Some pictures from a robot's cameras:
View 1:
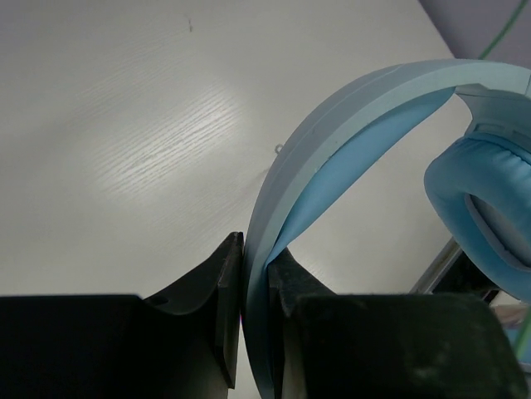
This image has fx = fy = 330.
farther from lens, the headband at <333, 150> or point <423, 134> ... Point <423, 134>.
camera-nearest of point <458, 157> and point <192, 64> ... Point <458, 157>.
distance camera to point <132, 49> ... 41 cm.
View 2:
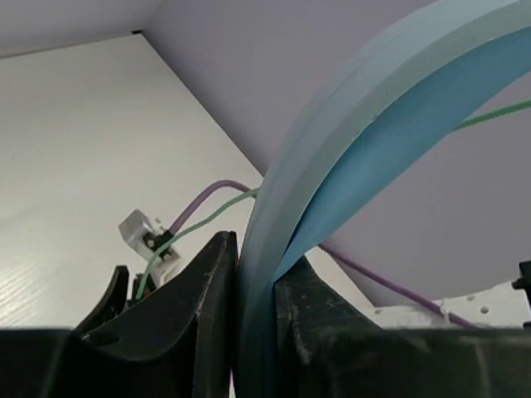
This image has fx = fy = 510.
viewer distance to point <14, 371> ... 3 cm.
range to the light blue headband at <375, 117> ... 11 cm.
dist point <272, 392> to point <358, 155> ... 6 cm.
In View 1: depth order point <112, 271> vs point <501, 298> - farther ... Point <501, 298>.
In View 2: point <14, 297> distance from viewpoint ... 56 cm.
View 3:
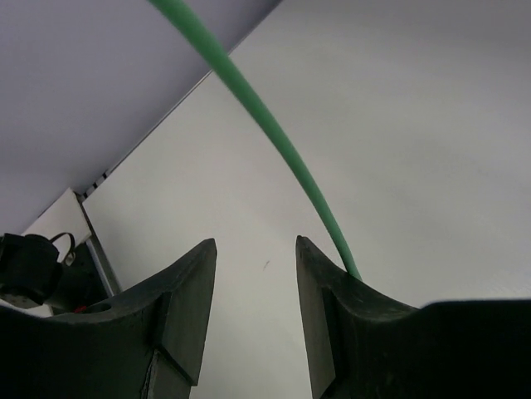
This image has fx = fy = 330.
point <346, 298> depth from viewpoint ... 8 cm.
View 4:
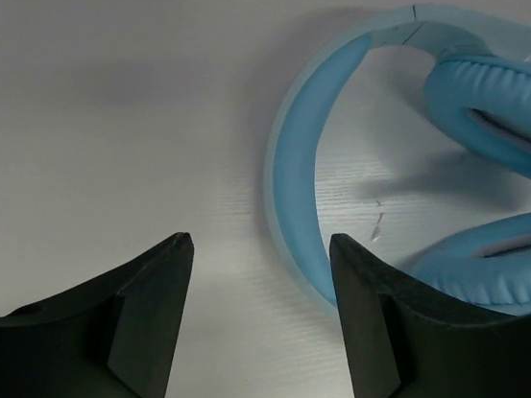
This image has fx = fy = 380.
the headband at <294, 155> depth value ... 20 cm.
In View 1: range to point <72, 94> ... 37 cm.
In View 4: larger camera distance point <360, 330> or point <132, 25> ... Point <132, 25>.
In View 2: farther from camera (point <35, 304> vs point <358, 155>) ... Point <35, 304>.
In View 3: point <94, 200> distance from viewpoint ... 66 cm.
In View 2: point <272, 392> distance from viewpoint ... 12 cm.
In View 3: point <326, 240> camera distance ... 39 cm.
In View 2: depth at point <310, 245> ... 12 cm.
